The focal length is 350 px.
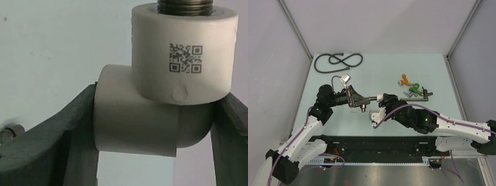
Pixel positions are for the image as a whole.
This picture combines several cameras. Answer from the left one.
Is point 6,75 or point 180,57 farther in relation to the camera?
point 6,75

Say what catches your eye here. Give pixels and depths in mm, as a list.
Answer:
- fitting [181,65]: 111 mm

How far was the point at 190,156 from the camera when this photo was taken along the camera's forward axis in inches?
32.89

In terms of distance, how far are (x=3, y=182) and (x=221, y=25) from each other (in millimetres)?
79

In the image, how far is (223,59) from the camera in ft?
0.37

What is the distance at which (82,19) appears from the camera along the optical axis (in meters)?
0.51

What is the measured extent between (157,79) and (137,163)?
0.62 meters

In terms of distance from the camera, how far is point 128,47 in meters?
0.62

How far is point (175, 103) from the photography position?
4.56 inches

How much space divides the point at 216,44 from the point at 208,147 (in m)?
0.72

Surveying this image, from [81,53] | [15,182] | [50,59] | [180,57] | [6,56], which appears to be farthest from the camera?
[81,53]

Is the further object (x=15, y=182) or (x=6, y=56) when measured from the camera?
(x=6, y=56)

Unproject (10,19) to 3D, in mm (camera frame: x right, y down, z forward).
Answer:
(-131, -86, 413)

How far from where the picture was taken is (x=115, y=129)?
125mm

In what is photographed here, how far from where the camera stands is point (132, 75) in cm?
12.7

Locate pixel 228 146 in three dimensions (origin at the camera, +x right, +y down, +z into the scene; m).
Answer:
(0.030, 0.015, 0.101)

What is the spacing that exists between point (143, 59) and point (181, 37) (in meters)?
0.02

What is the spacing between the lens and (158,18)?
0.357ft
